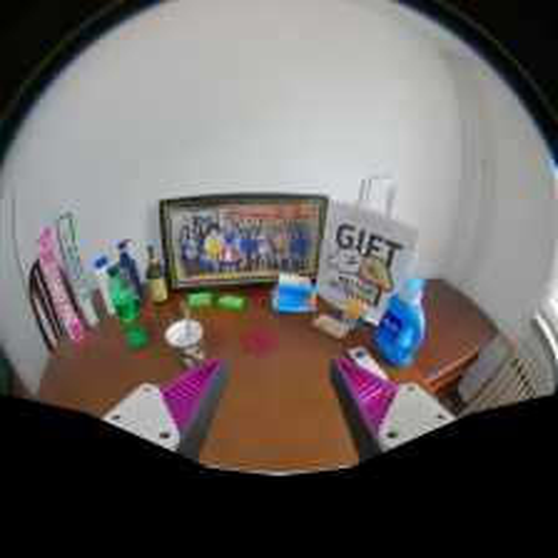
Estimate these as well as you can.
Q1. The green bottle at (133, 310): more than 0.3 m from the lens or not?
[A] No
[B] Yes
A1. [B] Yes

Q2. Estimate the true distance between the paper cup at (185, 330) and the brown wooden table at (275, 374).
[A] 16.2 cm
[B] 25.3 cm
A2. [B] 25.3 cm

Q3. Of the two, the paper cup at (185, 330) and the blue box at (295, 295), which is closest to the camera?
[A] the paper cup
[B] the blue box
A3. [A] the paper cup

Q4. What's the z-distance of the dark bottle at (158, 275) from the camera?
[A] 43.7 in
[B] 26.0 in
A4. [B] 26.0 in

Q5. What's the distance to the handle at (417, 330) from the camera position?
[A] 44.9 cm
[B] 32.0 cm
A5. [A] 44.9 cm

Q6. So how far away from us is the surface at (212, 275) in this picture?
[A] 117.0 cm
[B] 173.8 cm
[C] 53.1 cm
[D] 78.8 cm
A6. [D] 78.8 cm

